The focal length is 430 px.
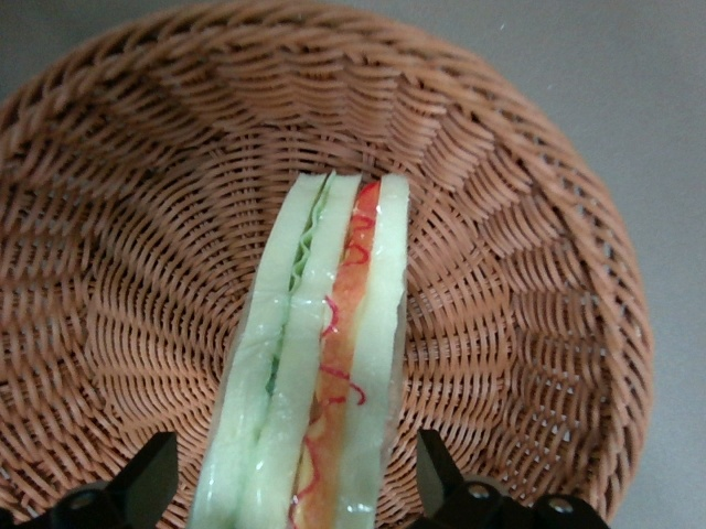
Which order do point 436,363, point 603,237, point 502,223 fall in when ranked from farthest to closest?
point 436,363, point 502,223, point 603,237

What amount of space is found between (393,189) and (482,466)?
0.500 ft

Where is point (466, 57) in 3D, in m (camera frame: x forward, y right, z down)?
(0.138, 0.036, -0.069)

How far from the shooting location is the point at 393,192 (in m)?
0.165

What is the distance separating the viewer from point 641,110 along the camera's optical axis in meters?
0.191

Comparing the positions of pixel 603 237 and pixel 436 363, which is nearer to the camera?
pixel 603 237

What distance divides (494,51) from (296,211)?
0.383 ft

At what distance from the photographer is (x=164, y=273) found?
0.671ft

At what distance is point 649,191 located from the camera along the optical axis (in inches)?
7.82

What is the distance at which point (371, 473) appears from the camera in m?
0.123

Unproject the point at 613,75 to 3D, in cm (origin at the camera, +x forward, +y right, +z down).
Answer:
(18.9, 11.5, -8.7)

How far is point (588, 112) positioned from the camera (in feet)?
0.632

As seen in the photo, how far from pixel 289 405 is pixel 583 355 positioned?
12.1 centimetres

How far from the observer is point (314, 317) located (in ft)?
0.451

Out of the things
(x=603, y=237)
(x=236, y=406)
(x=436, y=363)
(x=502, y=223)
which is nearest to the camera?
(x=236, y=406)

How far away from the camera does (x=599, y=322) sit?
0.162 metres

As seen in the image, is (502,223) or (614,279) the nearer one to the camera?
(614,279)

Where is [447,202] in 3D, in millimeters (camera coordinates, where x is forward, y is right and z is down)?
(189, 40, -30)

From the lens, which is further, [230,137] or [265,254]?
[230,137]

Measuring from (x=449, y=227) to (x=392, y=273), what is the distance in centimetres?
5.8

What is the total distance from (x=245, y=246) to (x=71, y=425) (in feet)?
0.420

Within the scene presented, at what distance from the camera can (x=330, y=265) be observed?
146mm
